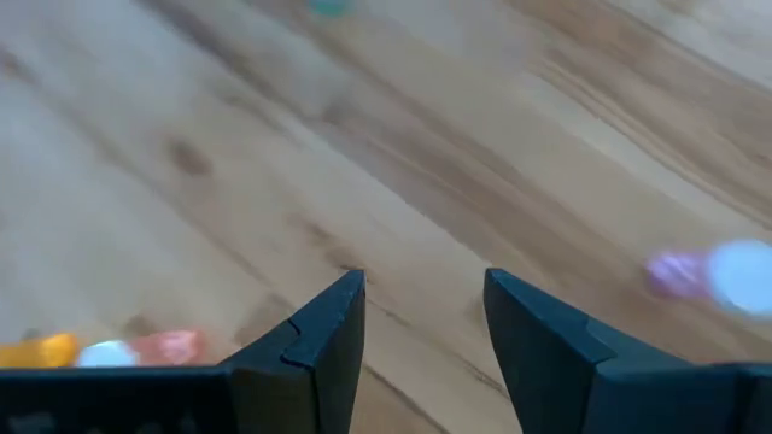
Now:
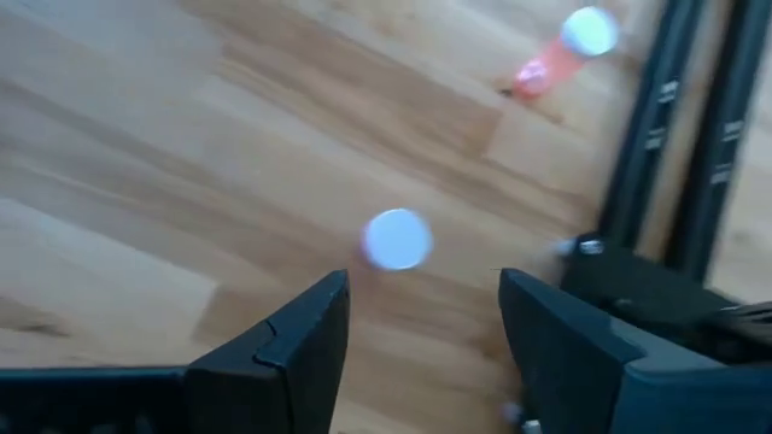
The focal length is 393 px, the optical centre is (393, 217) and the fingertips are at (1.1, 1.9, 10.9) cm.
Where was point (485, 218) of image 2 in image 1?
out of view
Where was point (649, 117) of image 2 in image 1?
out of view
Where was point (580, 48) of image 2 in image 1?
out of view
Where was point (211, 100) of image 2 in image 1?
[525, 98]
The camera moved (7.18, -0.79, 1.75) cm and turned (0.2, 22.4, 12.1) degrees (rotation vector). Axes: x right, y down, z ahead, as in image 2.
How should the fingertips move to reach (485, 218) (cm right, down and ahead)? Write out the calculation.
Same point in image 1: out of view, so can't triangulate
Depth by eye ~ 24.6 cm
Right of the camera = (x - centre x) * depth / focal length = (485 - 393) * 24.6 / 393 = 5.8 cm
Down from the camera = (y - centre y) * depth / focal length = (218 - 217) * 24.6 / 393 = 0.1 cm
Offset = (right, down, depth) - fingertips = (5.8, 0.1, 24.6) - (1.1, 1.9, 10.9) = (4.7, -1.8, 13.7) cm
Would closing now pinch that exact spot? no
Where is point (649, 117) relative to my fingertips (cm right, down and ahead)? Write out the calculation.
Same point in image 1: out of view, so can't triangulate
Depth by eye ~ 25.5 cm
Right of the camera ~ 16.9 cm
Down from the camera ~ -6.6 cm
Offset = (right, down, depth) - fingertips = (16.9, -6.6, 25.5) - (1.1, 1.9, 10.9) = (15.8, -8.5, 14.6) cm
Would closing now pinch that exact spot? no
